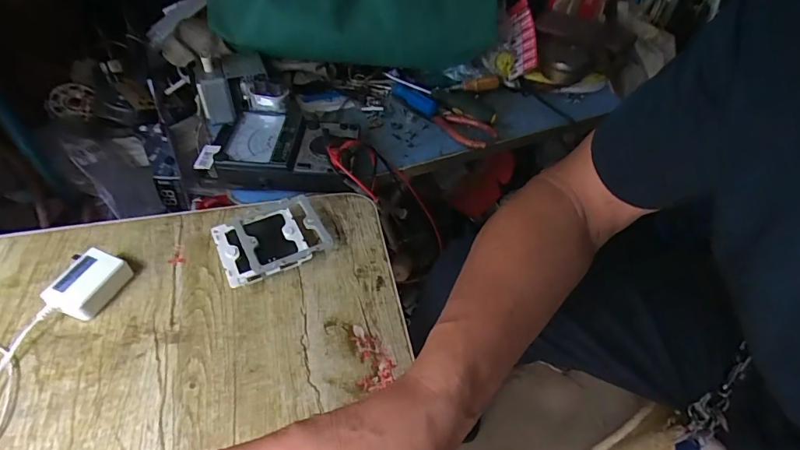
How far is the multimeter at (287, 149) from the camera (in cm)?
56.5
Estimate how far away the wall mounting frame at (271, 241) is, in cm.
46.4
